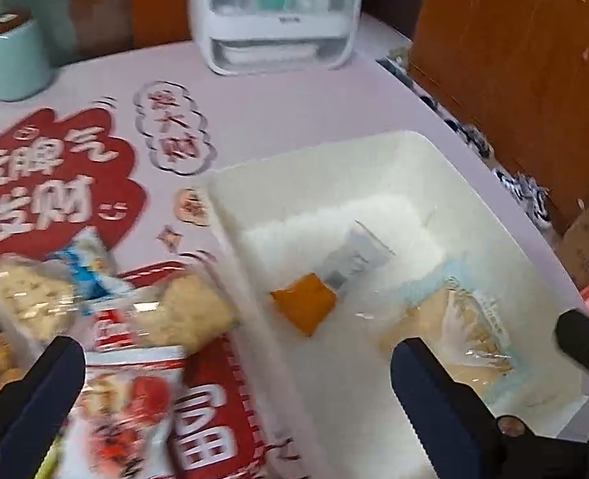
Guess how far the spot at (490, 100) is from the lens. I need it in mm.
Around 1735 mm.
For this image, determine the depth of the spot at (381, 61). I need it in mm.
Around 2215 mm.
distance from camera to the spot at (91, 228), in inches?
Around 13.5 in.
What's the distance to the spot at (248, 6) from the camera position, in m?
Around 0.502 m.
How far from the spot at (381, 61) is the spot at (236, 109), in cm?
Around 202.3 cm.
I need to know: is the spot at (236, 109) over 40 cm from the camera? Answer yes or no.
Yes.
